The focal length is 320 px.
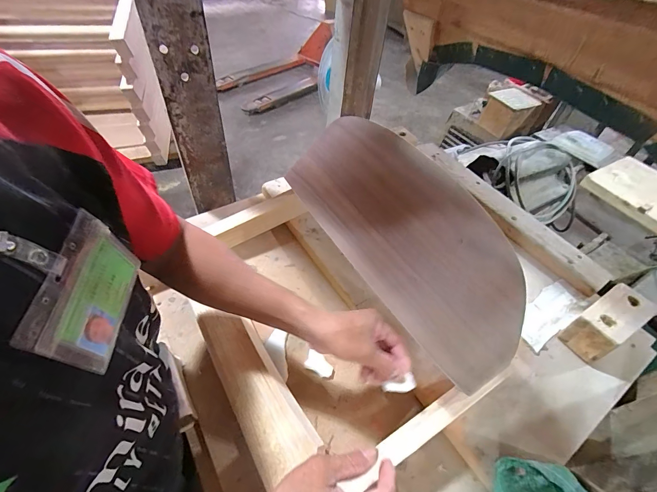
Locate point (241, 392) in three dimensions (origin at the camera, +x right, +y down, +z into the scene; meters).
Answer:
(-0.127, 0.215, 0.472)

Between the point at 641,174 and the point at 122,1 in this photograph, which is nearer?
the point at 122,1

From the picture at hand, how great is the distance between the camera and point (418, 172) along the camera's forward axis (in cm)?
40.4

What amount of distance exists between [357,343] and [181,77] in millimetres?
536

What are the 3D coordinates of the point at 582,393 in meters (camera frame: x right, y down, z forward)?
(0.411, 0.238, 0.520)

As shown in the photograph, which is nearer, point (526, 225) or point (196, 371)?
point (196, 371)

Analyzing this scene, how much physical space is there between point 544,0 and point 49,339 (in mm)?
600

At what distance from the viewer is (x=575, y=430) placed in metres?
0.479

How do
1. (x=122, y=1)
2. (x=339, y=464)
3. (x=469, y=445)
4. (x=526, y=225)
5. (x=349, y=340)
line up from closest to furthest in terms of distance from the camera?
(x=339, y=464) → (x=349, y=340) → (x=469, y=445) → (x=526, y=225) → (x=122, y=1)

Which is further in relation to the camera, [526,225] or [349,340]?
[526,225]

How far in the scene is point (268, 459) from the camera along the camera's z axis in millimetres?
419

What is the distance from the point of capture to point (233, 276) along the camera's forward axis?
0.415 meters

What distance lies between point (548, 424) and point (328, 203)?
47.1 cm

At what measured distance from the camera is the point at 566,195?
1161 millimetres

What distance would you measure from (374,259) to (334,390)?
25.3cm

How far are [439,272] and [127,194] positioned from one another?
13.46 inches

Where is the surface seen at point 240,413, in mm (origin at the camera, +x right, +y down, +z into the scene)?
(-125, 240, 460)

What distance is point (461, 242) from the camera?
0.364 meters

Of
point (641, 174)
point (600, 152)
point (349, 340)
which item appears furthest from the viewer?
point (600, 152)

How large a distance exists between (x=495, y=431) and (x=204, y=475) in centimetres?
43.1

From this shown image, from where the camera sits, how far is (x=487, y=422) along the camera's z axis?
19.05 inches

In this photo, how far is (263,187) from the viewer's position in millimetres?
799

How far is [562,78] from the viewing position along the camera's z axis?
17.03 inches
